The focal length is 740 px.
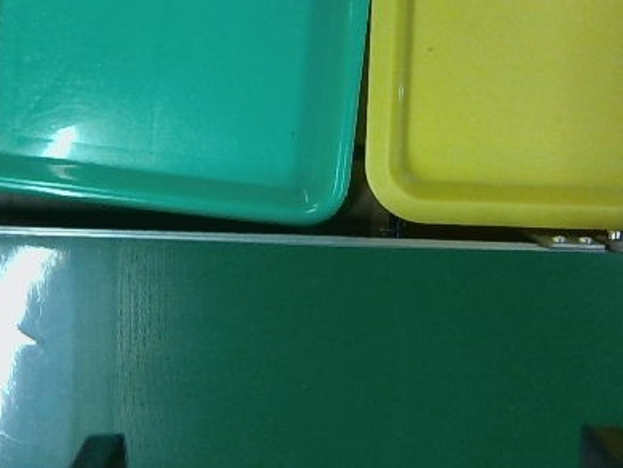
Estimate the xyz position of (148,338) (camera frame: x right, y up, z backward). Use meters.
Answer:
(-0.092, -0.059, -0.422)

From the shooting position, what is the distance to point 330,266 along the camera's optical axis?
0.416 metres

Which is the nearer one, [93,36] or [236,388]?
[236,388]

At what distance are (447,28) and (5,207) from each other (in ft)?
1.003

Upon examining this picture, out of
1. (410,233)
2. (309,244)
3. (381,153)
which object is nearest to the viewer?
(309,244)

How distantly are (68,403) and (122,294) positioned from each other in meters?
0.070

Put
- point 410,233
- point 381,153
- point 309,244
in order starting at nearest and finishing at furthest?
point 309,244 → point 381,153 → point 410,233

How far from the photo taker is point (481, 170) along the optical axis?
477 millimetres

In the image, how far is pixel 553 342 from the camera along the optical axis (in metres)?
0.423

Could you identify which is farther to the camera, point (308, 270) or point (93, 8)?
point (93, 8)

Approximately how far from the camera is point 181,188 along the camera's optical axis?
461 millimetres

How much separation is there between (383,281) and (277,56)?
0.515 ft

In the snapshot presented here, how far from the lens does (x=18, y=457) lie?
1.415 ft

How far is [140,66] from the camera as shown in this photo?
0.463 metres

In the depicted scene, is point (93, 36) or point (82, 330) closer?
point (82, 330)

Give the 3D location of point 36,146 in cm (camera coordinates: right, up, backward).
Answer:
(-17.6, 5.6, -46.8)

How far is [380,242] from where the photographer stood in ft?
1.375

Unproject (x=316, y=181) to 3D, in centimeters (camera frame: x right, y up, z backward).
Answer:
(0.3, 3.3, -46.4)

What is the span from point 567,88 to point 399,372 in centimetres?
20.8

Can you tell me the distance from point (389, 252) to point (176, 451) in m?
0.165

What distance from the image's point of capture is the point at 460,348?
16.66 inches

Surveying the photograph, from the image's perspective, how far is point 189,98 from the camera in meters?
0.466

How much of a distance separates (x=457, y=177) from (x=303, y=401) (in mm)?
171
